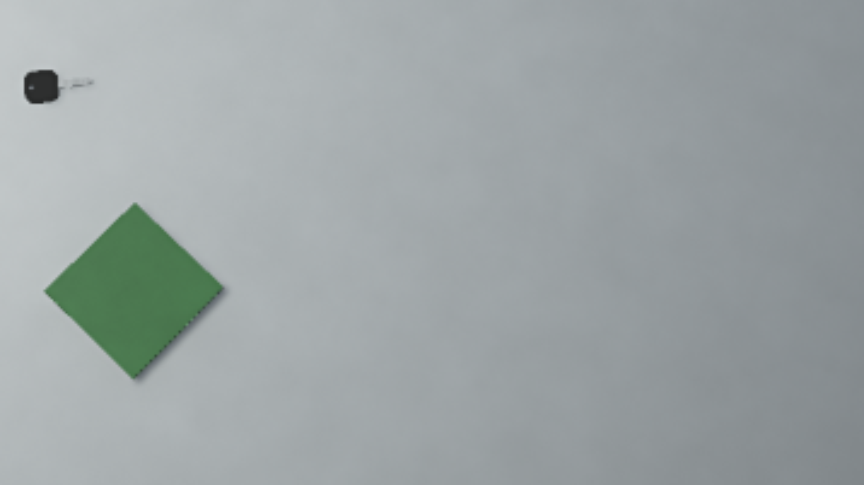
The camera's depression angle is 76°.
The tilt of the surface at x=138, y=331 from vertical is 90°.
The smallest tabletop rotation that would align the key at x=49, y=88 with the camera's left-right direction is 7°.
